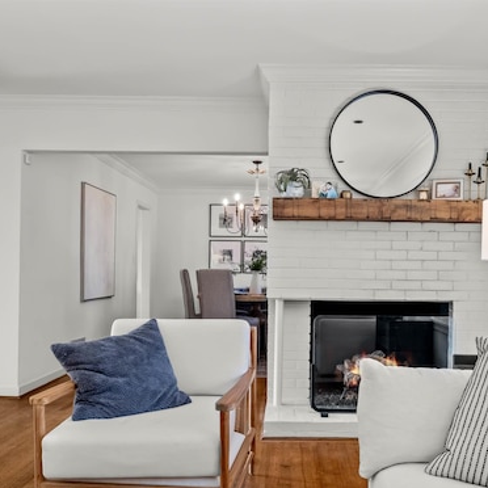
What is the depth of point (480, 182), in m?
3.941
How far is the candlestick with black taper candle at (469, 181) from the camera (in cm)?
396.2
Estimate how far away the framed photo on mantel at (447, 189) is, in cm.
396.9
